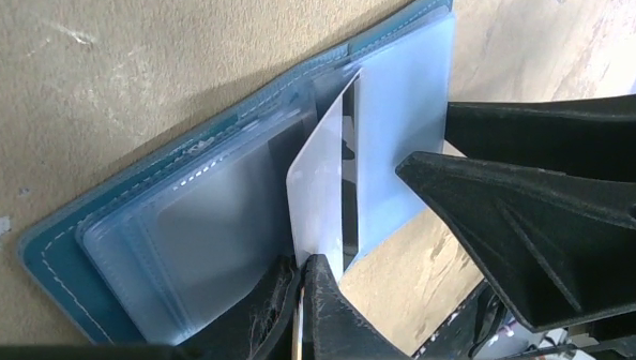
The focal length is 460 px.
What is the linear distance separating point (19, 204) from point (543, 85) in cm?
30.5

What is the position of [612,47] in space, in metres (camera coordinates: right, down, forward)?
(0.263, -0.118, 0.403)

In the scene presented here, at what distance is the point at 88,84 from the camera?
9.4 centimetres

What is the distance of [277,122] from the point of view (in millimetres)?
130

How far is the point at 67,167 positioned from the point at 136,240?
0.074 ft

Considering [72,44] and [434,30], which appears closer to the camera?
[72,44]

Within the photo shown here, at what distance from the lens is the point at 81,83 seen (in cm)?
9.3

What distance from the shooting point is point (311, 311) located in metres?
0.094

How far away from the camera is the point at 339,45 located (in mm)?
141

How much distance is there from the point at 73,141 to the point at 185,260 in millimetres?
43

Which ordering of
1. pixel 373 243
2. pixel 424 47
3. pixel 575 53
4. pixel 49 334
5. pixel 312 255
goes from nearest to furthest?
1. pixel 49 334
2. pixel 312 255
3. pixel 424 47
4. pixel 373 243
5. pixel 575 53

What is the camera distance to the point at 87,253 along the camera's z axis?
0.332ft

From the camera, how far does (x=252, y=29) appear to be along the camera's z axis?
118mm

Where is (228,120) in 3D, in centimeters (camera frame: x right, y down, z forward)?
(-2.3, -1.5, 12.0)

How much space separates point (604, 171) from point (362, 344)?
14.1 cm

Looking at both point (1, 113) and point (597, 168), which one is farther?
point (597, 168)

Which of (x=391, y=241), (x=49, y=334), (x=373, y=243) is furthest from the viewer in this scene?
(x=391, y=241)

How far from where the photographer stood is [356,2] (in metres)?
0.142

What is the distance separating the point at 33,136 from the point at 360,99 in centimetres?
9.1

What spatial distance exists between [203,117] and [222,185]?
18 mm

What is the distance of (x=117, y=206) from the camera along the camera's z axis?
0.104 meters

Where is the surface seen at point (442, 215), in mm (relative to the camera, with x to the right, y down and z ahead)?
(48, 14, 177)

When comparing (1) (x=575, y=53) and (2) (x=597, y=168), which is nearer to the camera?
(2) (x=597, y=168)
